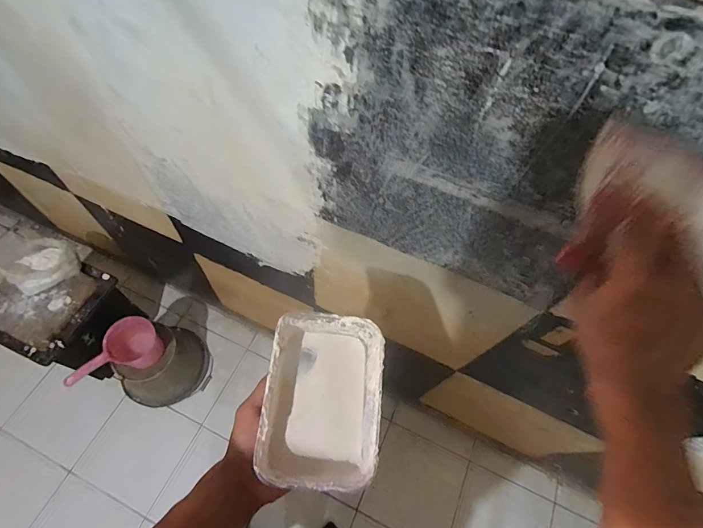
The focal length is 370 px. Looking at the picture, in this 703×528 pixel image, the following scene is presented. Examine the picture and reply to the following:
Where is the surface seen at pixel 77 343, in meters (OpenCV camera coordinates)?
(-0.833, 0.241, 1.107)

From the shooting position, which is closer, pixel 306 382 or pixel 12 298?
pixel 306 382

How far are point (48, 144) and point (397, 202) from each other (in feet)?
3.269

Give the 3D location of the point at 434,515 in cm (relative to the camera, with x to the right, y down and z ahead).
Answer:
(27.7, 84.7, 124.1)

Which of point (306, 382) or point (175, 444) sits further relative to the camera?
point (175, 444)

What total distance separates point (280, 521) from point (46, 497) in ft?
2.447

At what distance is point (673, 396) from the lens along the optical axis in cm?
27.0

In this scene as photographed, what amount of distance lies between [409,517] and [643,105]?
4.436ft

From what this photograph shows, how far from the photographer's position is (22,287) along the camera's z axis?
3.326 ft

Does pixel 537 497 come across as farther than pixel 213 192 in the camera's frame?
Yes

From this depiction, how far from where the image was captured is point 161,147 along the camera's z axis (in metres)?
0.671

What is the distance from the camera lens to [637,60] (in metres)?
0.279

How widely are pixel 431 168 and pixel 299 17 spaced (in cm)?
20.6

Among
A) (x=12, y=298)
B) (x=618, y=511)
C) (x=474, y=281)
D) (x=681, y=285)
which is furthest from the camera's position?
(x=12, y=298)

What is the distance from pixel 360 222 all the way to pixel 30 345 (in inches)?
40.15

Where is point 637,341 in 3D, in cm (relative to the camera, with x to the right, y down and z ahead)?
(19.3, 5.3, 25.5)

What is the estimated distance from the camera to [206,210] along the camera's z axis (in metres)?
0.804

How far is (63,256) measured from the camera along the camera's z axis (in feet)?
3.618

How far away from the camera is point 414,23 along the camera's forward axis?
12.75 inches

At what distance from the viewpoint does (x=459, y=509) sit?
4.081ft

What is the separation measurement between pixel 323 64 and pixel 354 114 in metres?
0.062

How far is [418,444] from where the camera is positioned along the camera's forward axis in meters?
1.311

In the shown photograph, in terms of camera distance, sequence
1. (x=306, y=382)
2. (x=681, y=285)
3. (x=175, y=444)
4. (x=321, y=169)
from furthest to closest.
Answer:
(x=175, y=444) → (x=321, y=169) → (x=306, y=382) → (x=681, y=285)
